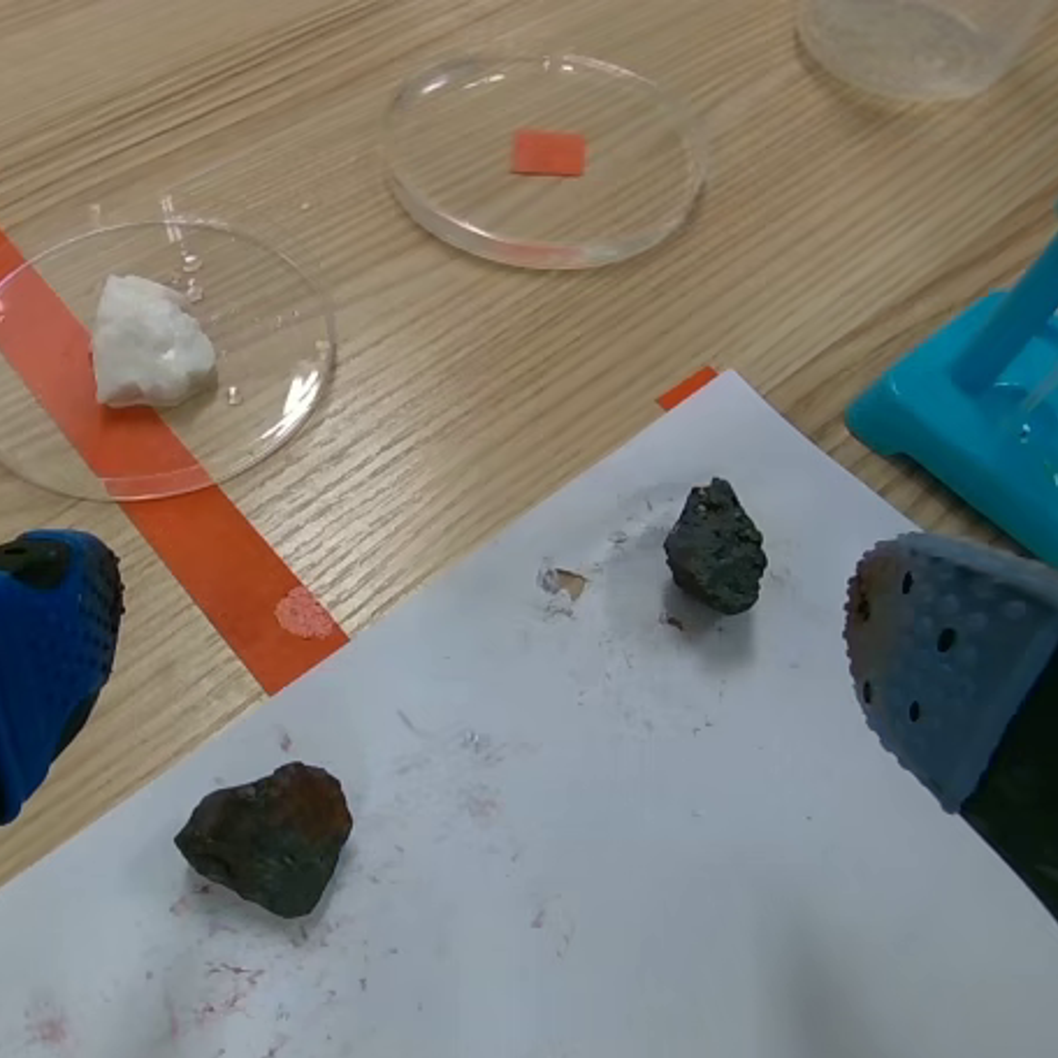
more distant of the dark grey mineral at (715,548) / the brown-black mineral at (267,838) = the dark grey mineral
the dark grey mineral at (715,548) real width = 18 mm
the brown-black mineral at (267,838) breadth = 25 mm
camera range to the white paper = 158 mm
